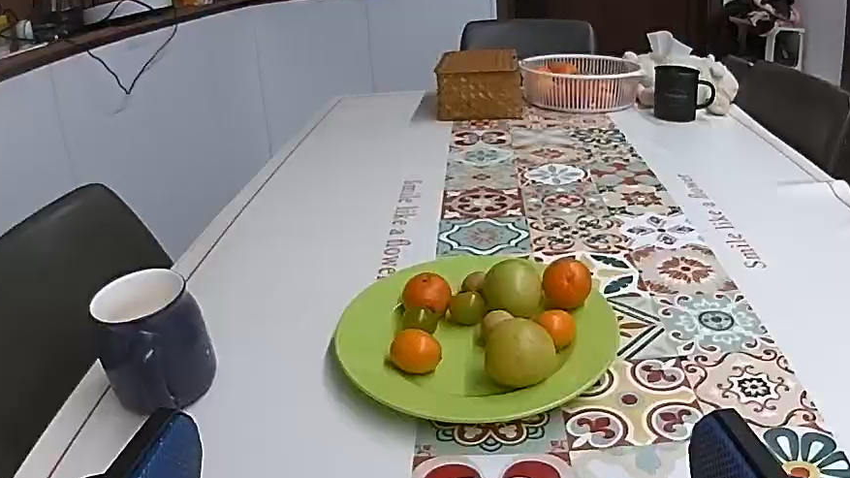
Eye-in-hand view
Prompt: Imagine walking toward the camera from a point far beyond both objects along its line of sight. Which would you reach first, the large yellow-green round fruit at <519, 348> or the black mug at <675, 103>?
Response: the black mug

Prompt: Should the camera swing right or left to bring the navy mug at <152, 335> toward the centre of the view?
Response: left

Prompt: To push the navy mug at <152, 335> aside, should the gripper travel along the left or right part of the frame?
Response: left

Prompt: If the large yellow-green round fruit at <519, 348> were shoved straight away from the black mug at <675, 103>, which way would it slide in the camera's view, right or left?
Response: left

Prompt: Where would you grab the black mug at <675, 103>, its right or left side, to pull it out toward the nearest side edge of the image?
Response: right

